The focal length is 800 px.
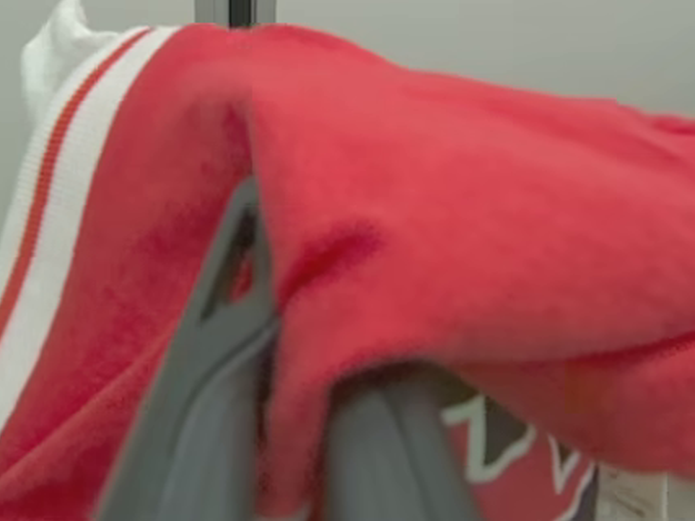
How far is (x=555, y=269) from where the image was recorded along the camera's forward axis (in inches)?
3.03

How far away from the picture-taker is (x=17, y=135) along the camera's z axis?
0.690 meters

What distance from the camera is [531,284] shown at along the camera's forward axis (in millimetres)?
75

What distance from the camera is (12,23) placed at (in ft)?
2.067

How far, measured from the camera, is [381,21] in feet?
2.457

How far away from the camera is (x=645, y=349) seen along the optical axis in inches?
3.31

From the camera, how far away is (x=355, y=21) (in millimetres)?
733

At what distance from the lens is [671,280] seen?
0.267 ft
